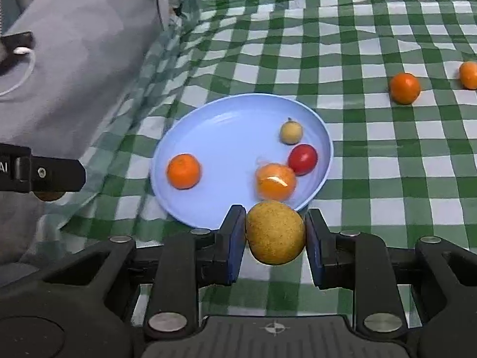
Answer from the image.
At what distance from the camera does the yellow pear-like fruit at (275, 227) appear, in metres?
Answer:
It's roughly 0.125 m from the lens.
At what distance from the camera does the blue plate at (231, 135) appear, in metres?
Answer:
It's roughly 0.430 m from the lens.
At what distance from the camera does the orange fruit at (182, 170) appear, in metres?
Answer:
It's roughly 0.372 m from the lens.
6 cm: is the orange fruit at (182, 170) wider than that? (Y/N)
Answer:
N
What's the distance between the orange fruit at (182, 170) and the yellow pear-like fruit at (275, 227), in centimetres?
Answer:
Estimated: 26.6 cm.
